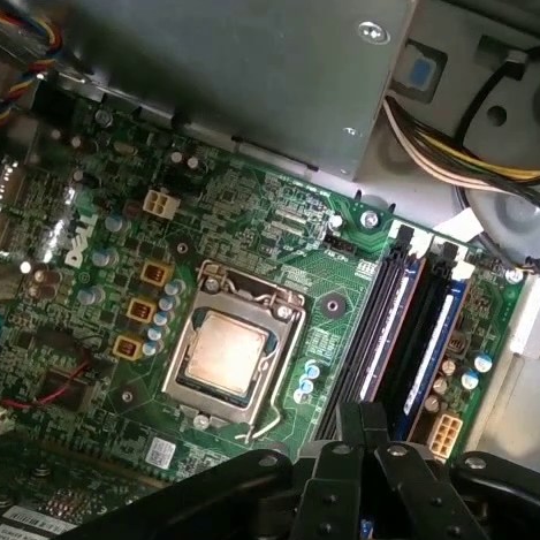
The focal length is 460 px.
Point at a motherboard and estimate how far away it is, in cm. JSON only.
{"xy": [208, 298], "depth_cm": 20.8}
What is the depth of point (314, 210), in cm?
21.2
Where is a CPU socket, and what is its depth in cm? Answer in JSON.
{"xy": [242, 329], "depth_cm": 20.8}
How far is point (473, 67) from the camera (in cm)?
21.9
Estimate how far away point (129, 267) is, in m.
0.213
